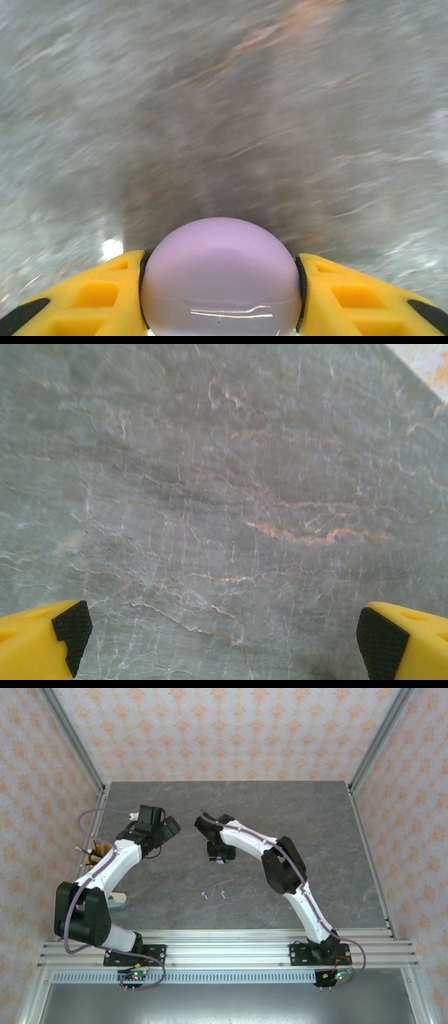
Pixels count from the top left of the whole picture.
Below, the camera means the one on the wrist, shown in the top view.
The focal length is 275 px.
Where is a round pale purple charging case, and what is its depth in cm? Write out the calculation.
Position in the image: (220, 255)
Opposite edges: (144, 276), (299, 276)
Span in pixels = 299 - 144 = 155 px
True span ≈ 4.3 cm
Depth = focal length * true span / span in pixels = 275 * 4.3 / 155 = 7.6 cm
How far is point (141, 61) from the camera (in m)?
0.077
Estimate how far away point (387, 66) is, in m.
0.079
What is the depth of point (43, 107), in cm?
8.0
